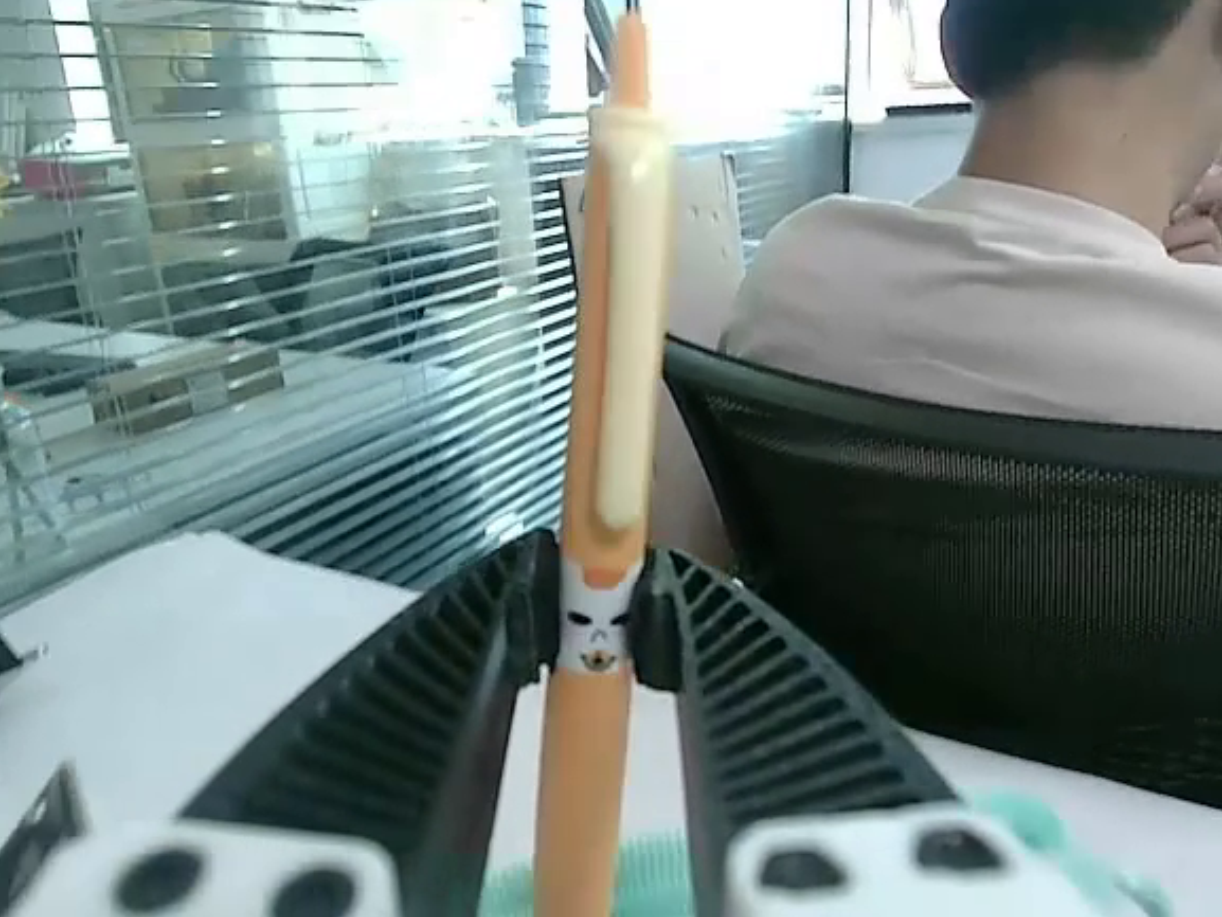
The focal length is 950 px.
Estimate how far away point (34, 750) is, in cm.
48.7
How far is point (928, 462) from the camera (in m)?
0.489
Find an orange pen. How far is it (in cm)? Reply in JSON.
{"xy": [621, 308], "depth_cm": 12.4}
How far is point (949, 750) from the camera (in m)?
0.472
